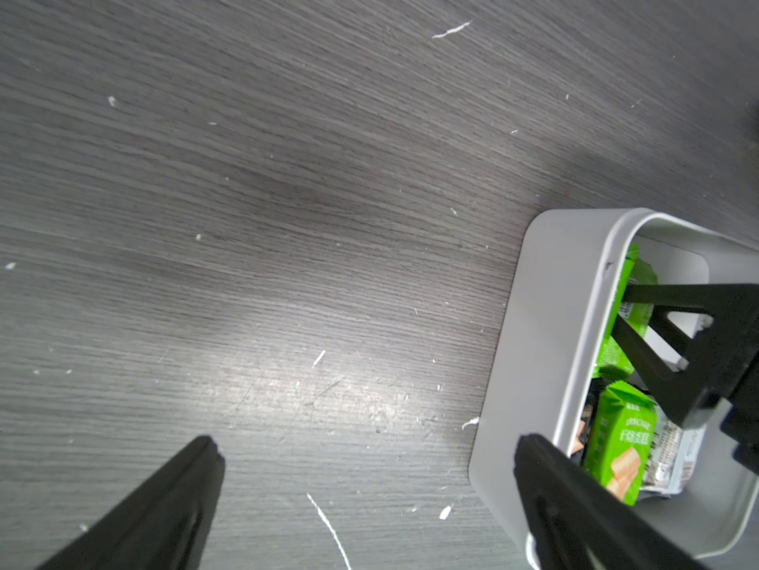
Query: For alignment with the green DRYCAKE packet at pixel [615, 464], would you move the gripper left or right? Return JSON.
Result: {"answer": "right"}
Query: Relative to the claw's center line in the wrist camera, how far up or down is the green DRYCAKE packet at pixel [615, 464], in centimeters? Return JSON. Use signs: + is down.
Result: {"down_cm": 10.0}
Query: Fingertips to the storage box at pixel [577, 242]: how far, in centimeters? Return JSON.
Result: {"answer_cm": 14.6}
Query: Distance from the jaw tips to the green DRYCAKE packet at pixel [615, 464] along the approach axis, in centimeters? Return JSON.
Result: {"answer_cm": 6.6}
